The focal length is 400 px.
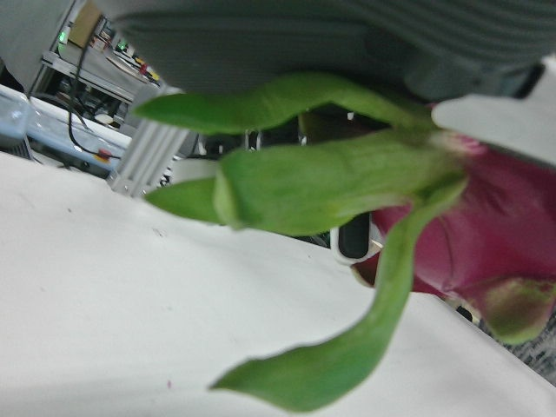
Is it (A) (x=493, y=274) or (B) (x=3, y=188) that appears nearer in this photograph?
(A) (x=493, y=274)

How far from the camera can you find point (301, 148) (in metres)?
0.096

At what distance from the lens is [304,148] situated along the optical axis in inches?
3.79

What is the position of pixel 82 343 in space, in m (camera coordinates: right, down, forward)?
(-0.148, 0.103, 0.302)

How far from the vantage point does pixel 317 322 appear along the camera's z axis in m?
0.590

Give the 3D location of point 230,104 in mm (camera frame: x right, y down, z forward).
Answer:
(-11, -24, 94)

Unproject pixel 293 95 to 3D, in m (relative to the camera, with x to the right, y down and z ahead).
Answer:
(0.003, -0.025, 0.089)

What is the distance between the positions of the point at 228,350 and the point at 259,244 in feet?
1.238

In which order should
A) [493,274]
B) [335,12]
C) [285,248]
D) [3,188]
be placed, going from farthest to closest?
[285,248]
[3,188]
[493,274]
[335,12]

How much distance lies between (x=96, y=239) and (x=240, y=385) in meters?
0.404

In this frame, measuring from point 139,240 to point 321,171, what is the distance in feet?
1.483

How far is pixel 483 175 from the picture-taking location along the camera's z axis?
0.113m

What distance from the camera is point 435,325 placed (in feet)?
3.306

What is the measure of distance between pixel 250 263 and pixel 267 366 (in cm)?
56.0

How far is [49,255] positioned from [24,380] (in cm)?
15.2

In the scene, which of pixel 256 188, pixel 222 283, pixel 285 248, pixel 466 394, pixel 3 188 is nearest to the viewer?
pixel 256 188

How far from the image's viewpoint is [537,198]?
10.9cm

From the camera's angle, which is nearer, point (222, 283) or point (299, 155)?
point (299, 155)

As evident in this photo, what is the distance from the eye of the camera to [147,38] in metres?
0.083

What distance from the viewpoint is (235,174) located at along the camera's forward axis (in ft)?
0.307

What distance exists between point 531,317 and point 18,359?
0.289 meters

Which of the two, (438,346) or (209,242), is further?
(438,346)

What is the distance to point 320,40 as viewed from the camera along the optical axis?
0.257 feet
